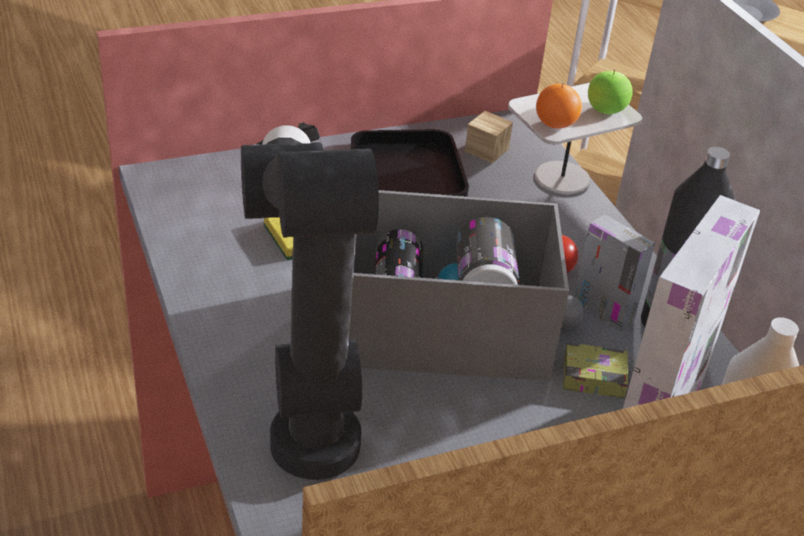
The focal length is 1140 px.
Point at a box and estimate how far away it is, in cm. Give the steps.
Location: (613, 271)
Endpoints: (581, 264), (644, 281)
Span in pixels = sqrt((644 - 581)^2 + (281 - 264)^2) = 65 px
Physical span ≈ 9.8 cm
Distance = focal length * physical span / span in pixels = 1140 * 9.8 / 65 = 171.9 cm
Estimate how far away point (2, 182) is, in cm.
339.5
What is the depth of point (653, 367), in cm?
141.3
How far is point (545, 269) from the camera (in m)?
1.72
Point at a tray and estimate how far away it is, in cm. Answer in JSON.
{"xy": [415, 161], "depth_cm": 204.5}
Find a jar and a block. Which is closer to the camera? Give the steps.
Jar: pixel (487, 252), depth ≈ 158.7 cm
Block: pixel (488, 136), depth ≈ 203.6 cm
Depths: 158.7 < 203.6
Answer: jar
